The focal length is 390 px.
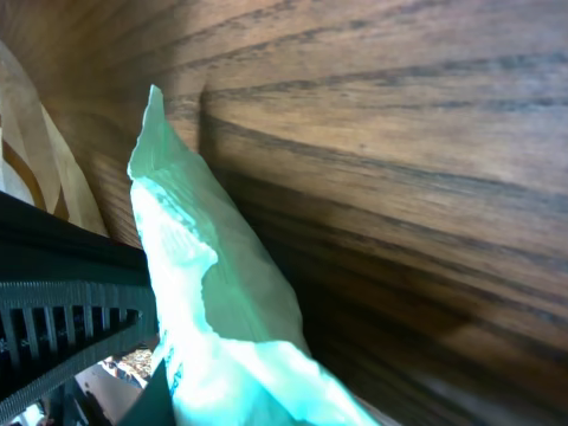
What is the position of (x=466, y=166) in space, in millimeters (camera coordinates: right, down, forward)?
(25, -7, 56)

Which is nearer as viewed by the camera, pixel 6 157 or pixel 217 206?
pixel 217 206

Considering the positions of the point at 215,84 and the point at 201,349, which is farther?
the point at 215,84

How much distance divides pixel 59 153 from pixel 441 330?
16.8 centimetres

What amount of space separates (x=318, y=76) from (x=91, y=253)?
0.256 feet

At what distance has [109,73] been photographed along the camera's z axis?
0.129m

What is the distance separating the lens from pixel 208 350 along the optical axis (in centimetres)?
6.7

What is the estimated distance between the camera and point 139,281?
0.108 metres

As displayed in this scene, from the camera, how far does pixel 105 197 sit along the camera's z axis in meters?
0.172

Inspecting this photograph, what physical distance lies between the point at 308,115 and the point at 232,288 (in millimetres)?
36

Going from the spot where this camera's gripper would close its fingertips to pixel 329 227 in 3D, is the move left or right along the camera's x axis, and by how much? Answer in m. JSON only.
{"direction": "right", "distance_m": 0.019}

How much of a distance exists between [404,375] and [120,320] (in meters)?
0.082

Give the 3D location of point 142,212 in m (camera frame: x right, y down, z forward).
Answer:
(-0.031, 0.000, 0.082)

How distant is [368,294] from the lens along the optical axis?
7.7cm

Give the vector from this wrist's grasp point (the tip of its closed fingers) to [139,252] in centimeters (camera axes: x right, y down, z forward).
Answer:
(-3.5, -2.2, 2.1)

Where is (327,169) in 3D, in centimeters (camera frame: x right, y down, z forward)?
(0.8, -0.8, 7.4)

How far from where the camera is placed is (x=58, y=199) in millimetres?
163

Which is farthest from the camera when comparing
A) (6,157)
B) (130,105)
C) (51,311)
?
(6,157)

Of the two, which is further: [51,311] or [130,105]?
[130,105]

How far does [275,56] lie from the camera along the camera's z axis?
0.074 m

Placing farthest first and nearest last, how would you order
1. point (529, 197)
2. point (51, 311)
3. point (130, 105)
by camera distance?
point (130, 105)
point (51, 311)
point (529, 197)

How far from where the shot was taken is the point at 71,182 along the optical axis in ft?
0.567

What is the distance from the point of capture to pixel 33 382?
101 millimetres

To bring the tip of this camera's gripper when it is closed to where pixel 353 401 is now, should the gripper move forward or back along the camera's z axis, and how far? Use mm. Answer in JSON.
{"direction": "back", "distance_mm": 29}

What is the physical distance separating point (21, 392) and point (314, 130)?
10.5 centimetres

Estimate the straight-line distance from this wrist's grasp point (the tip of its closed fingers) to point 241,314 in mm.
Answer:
30

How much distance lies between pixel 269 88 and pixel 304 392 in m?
0.057
